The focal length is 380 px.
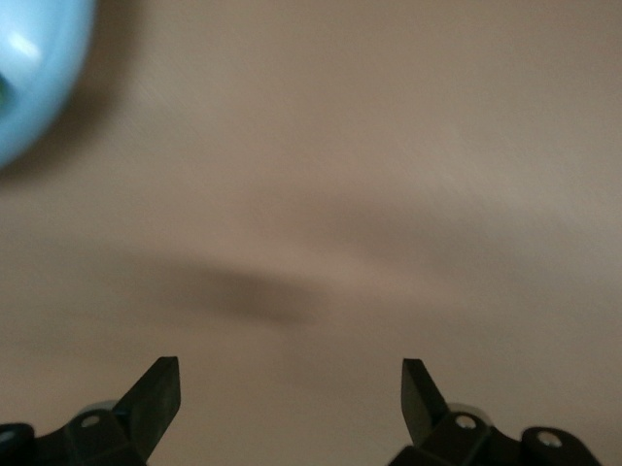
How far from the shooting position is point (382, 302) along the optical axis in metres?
0.215

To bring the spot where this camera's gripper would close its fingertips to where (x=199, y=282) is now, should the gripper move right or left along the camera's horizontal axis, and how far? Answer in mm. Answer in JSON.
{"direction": "left", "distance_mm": 52}

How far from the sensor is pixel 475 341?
0.224m

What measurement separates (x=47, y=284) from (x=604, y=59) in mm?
318

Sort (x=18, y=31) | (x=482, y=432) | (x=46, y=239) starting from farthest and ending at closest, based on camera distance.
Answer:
(x=46, y=239) → (x=18, y=31) → (x=482, y=432)

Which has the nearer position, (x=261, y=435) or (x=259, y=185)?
(x=259, y=185)

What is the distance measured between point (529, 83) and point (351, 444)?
0.232m

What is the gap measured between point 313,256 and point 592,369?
0.191 m

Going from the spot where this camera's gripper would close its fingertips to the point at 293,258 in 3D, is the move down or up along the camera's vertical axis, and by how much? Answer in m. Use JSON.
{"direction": "up", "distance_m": 0.050}

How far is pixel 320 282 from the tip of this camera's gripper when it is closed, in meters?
0.061

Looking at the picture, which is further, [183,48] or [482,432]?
[183,48]

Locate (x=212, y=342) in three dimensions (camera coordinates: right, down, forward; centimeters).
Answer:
(-5.8, 6.0, 21.4)

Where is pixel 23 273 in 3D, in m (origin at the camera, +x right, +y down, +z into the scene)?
(-0.155, 0.019, 0.199)

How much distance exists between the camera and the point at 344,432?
0.761 ft

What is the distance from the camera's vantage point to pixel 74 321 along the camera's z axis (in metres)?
0.206

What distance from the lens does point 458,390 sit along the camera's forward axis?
0.231 meters

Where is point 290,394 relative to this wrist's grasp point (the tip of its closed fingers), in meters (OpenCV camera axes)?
(-0.004, 0.032, 0.060)

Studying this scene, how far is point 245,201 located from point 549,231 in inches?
6.76

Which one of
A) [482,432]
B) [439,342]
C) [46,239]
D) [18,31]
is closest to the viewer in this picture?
[482,432]

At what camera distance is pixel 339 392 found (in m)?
0.226

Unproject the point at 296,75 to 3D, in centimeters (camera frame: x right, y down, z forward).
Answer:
(-0.9, -8.1, 18.8)

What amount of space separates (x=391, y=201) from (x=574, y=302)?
0.426 ft

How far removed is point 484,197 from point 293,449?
0.189 meters

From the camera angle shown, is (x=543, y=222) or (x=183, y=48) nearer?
(x=183, y=48)

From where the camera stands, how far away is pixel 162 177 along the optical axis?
7.61 inches

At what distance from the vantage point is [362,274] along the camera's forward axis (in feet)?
0.692

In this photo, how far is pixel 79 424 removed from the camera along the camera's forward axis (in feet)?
0.334
